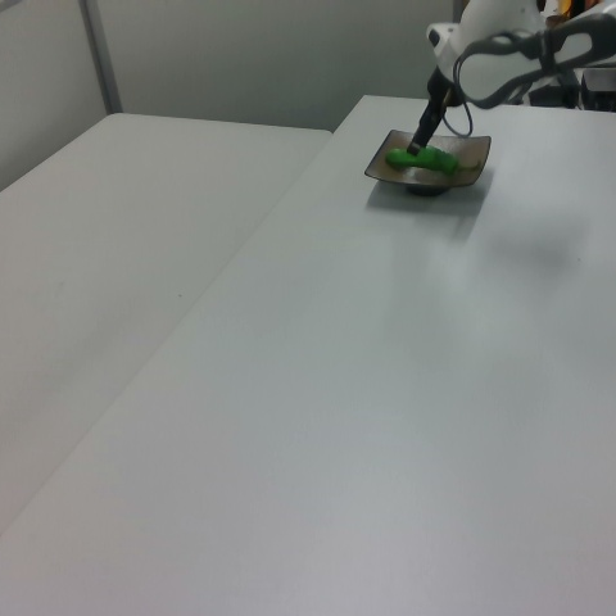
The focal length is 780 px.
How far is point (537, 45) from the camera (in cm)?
109.3
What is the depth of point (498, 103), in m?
1.177
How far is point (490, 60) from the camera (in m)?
1.144
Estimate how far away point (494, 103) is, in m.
1.179
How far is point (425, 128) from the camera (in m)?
1.374
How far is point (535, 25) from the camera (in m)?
1.196
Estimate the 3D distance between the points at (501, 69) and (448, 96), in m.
0.214
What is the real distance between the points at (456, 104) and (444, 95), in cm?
2.9
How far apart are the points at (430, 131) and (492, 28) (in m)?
0.212
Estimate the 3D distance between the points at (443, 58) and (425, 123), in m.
0.114
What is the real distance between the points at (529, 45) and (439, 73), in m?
0.253
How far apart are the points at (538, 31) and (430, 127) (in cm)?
24.7
